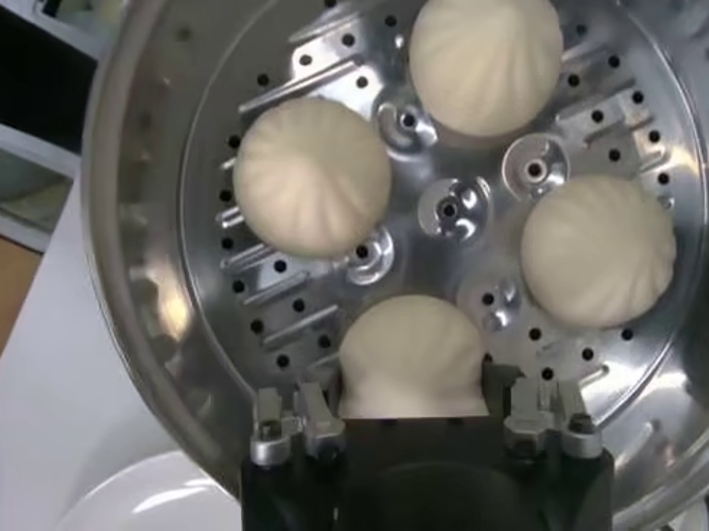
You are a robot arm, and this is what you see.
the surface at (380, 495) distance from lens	0.133 meters.
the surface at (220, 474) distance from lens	0.183 meters.
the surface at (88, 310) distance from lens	0.419 meters.
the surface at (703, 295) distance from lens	0.230 meters.
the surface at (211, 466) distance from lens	0.179 meters.
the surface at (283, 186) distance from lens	0.210 meters.
